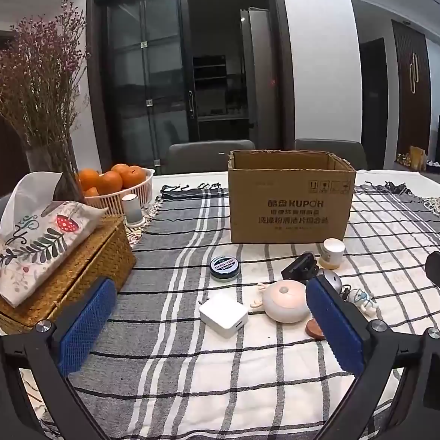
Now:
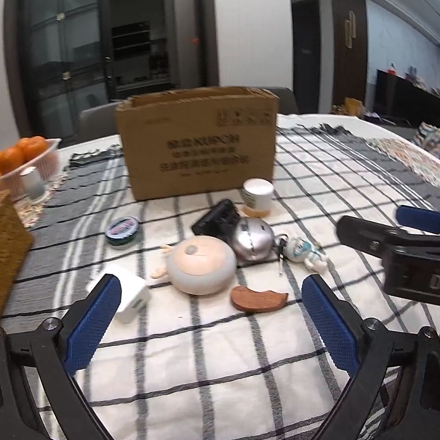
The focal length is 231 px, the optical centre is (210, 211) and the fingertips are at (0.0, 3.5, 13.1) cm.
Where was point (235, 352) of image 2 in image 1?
[305, 364]
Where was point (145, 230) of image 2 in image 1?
[242, 269]
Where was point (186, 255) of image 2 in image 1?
[280, 293]
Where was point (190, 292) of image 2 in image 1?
[278, 320]
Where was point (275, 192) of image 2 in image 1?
[345, 250]
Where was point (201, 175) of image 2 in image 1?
[290, 230]
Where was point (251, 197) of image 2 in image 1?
[328, 253]
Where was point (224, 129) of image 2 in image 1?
[312, 196]
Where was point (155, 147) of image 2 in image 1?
[257, 203]
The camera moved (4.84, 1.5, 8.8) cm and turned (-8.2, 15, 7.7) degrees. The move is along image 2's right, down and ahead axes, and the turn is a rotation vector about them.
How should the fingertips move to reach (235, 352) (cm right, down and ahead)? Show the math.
In image 1: (305, 364)
Lens distortion: too large to triangulate
Estimated depth ≈ 16.6 cm
Right of the camera ≈ 2.1 cm
Down from the camera ≈ 11.6 cm
Offset = (right, down, depth) - fingertips = (2.1, 11.6, 16.6) - (0.0, 3.5, 13.1) = (2.1, 8.1, 3.5) cm
Would the fingertips close on that exact spot? no
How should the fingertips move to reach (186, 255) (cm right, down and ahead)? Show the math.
In image 1: (280, 293)
Lens distortion: too large to triangulate
Estimated depth ≈ 21.9 cm
Right of the camera = (x - centre x) * depth / focal length = (186 - 210) * 21.9 / 231 = -2.3 cm
Down from the camera = (y - centre y) * depth / focal length = (255 - 211) * 21.9 / 231 = 4.2 cm
Offset = (right, down, depth) - fingertips = (-2.3, 4.2, 21.9) - (0.0, 3.5, 13.1) = (-2.3, 0.7, 8.8) cm
Would the fingertips close on that exact spot? no
